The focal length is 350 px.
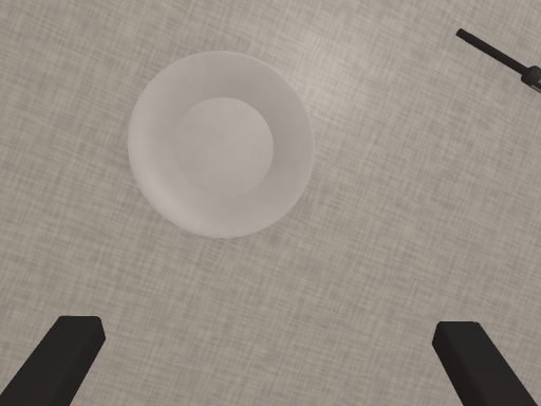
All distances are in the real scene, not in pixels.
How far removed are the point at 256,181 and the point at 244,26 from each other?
129 mm

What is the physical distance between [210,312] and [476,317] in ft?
0.83

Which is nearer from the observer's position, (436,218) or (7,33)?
(7,33)

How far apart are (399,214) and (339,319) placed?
11.1cm

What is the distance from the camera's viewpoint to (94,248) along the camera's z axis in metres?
0.28

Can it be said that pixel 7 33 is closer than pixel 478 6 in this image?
Yes

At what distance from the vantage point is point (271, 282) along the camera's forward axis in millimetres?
309

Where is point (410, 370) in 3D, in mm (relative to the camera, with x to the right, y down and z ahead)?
(132, 158, 335)

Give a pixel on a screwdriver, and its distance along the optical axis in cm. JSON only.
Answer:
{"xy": [525, 72], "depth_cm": 32.7}

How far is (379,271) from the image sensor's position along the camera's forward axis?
32.5 cm

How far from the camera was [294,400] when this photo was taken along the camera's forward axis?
31.8cm

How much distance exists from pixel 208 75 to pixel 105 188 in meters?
0.12

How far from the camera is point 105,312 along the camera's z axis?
0.946 ft

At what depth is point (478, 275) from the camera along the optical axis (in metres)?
0.34

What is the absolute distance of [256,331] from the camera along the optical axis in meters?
0.31

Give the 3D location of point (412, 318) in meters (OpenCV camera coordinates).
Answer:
(0.134, 0.109, 0.333)

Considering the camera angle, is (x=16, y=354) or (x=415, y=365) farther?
(x=415, y=365)

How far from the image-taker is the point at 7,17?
26.7cm

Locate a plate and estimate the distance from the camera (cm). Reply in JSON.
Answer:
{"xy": [221, 144], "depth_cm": 29.3}
